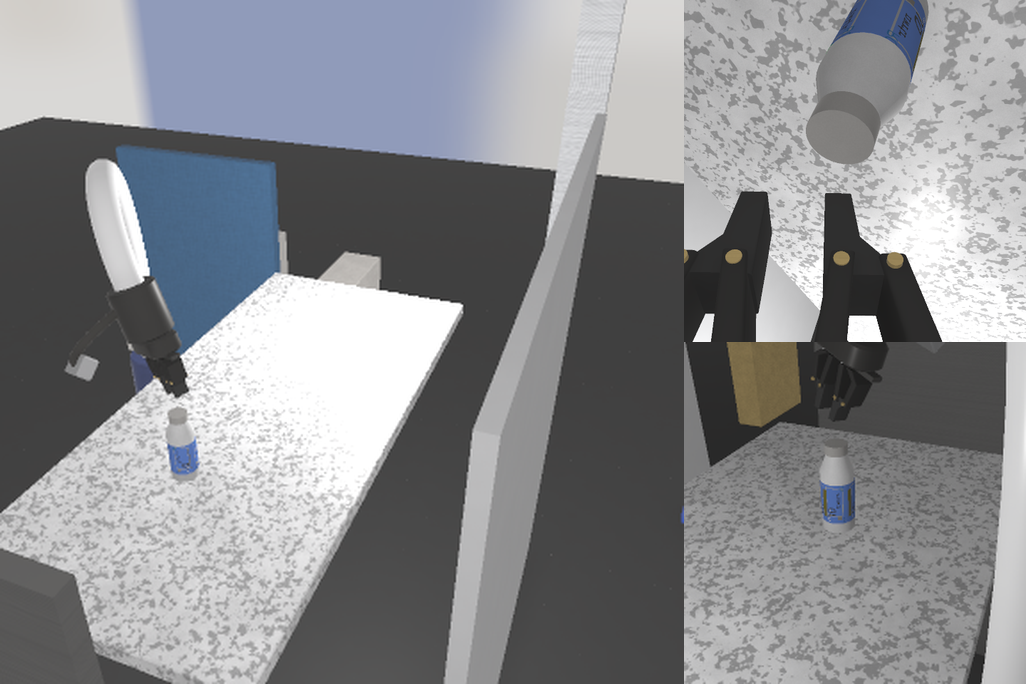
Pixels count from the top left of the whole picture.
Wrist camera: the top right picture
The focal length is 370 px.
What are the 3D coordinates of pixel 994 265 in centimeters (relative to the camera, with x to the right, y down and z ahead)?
(14.8, 10.1, 40.7)

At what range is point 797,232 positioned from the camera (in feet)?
1.516

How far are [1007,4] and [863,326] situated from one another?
1.807ft

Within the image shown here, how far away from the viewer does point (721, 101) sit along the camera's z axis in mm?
331

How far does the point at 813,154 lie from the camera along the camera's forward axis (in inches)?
13.83

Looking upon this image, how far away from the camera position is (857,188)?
371 mm

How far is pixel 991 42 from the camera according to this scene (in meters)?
0.237

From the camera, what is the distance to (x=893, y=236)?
417 millimetres

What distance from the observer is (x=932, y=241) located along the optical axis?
1.325ft

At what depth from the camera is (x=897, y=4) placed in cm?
19.7

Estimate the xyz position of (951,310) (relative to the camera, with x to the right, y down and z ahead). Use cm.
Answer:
(12.8, 18.7, 50.8)

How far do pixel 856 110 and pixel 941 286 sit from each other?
0.374m

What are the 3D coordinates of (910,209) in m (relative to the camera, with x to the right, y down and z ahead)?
(0.055, 0.038, 0.374)

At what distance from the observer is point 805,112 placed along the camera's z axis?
31.5cm

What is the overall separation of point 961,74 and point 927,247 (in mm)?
217

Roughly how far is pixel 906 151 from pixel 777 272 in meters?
0.665

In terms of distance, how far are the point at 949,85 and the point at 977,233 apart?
0.569 ft
